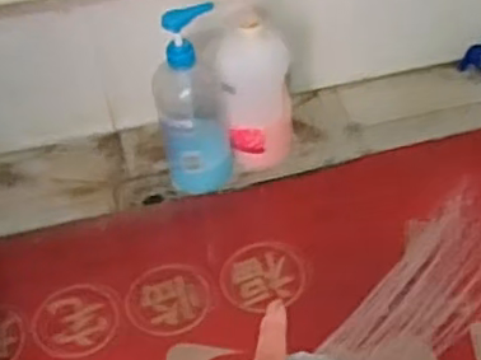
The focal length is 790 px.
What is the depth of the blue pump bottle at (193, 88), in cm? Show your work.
Edge pixels: (178, 8), (201, 195)
Actual span ≈ 24.2 cm
Span in the image = √((201 - 178)² + (195 - 8)²) = 188 px
Distance from the camera = focal length × actual span / span in the image = 790 × 24.2 / 188 = 101.7 cm
